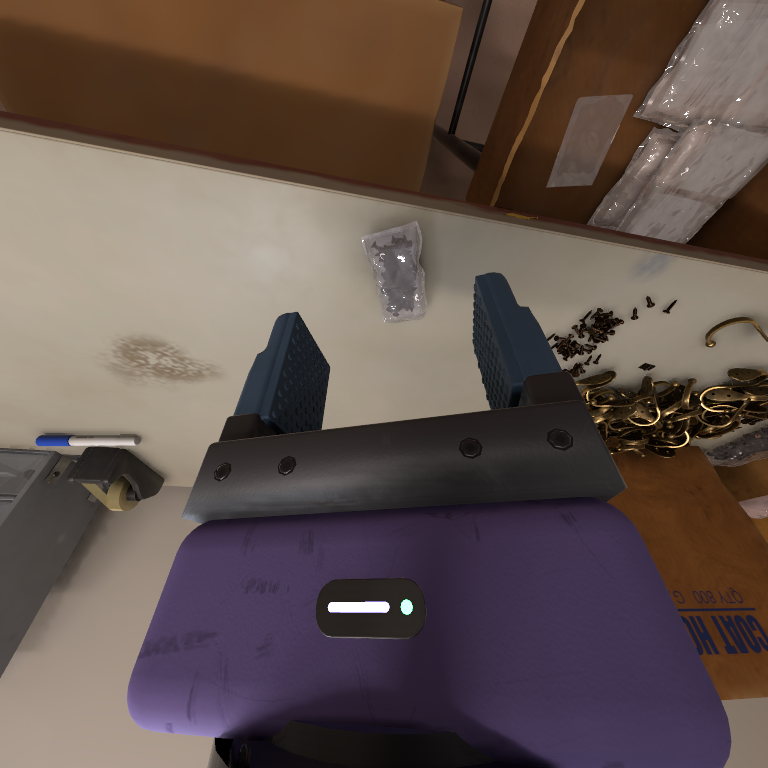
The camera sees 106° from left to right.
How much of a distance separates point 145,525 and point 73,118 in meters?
0.67

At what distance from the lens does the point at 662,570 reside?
338 mm

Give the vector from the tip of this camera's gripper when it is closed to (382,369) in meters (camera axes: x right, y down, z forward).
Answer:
(-0.005, 0.009, 0.184)

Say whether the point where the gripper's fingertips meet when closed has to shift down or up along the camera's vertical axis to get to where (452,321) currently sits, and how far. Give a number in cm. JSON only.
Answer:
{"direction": "up", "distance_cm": 3.2}

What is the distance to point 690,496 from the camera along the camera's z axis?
1.338 ft

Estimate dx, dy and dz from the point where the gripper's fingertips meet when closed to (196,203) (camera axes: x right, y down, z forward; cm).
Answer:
(-12.3, -9.0, 5.3)

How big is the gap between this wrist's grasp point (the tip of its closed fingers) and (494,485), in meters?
0.09

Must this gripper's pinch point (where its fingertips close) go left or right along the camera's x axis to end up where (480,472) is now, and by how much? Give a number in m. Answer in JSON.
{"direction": "right", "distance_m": 0.016}

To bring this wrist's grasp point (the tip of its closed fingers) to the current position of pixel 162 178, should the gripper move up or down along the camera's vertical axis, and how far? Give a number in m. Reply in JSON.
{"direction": "up", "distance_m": 0.098}

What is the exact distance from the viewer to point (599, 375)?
1.036 feet

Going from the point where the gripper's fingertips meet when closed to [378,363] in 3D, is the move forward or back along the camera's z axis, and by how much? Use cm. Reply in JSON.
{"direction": "forward", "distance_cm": 17.6}

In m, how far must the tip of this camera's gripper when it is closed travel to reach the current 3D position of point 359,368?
0.18

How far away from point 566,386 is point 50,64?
1.868 feet

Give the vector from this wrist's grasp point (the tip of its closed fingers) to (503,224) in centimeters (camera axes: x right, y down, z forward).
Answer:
(7.8, -8.3, 6.5)

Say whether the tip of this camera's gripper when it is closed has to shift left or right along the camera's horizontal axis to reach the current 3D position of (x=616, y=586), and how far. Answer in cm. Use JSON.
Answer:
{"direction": "right", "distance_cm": 3.2}

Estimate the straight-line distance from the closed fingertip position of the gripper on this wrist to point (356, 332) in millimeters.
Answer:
146

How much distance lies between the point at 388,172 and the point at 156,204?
29.8 cm

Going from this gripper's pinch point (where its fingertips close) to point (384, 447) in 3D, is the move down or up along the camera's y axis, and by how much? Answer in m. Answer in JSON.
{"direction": "down", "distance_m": 0.040}

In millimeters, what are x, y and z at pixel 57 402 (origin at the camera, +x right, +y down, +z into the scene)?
(-410, 23, 359)

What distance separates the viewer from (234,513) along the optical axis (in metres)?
0.07
